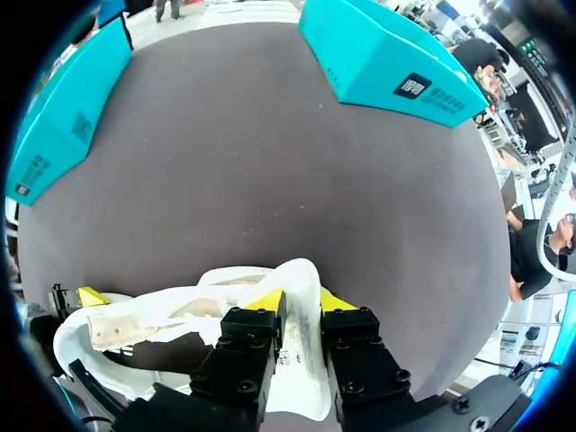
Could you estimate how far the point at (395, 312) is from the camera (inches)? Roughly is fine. Roughly 8 inches.
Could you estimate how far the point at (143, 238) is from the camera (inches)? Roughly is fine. Roughly 6 inches.
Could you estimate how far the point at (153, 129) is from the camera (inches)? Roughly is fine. Roughly 7 inches.
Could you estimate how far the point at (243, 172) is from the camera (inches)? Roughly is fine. Roughly 7 inches.
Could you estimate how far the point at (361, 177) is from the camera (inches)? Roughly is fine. Roughly 9 inches.
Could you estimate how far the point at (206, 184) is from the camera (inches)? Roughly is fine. Roughly 7 inches.
